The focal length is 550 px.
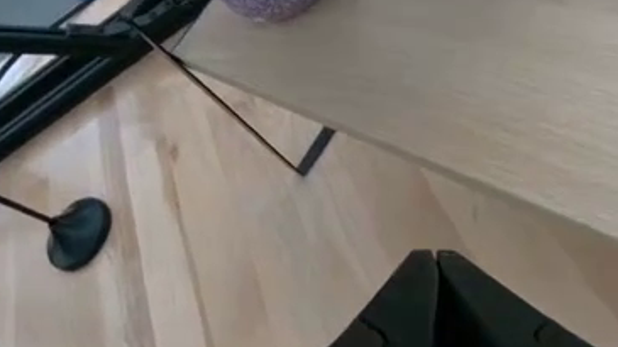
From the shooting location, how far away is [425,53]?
0.22 metres

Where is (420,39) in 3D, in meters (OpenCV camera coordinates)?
(0.047, -0.056, 0.226)

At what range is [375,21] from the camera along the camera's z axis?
0.25 meters

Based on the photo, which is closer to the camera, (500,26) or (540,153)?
(540,153)

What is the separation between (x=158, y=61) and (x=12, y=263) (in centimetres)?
24.4

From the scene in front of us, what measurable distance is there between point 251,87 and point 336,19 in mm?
52

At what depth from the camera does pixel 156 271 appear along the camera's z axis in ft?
1.50

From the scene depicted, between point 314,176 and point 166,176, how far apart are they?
0.16 metres

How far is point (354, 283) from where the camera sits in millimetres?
360

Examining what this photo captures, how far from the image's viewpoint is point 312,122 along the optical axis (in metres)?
0.45

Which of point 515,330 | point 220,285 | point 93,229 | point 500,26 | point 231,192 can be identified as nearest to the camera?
point 515,330

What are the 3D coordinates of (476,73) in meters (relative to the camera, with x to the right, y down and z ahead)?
(0.065, -0.038, 0.204)

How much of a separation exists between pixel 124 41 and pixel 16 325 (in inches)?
11.66

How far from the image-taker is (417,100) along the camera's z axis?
213mm

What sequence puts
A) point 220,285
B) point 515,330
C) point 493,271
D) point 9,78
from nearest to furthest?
point 515,330
point 493,271
point 220,285
point 9,78

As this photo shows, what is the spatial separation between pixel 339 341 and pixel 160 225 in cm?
43.3

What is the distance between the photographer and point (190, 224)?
1.521ft

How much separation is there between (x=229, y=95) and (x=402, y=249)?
0.24 meters

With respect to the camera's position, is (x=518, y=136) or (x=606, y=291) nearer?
(x=518, y=136)

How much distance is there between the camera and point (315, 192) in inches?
16.22

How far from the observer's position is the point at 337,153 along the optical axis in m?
0.42

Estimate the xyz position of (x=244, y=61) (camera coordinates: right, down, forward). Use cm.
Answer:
(-3.1, -5.5, 27.8)

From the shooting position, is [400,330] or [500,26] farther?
[500,26]
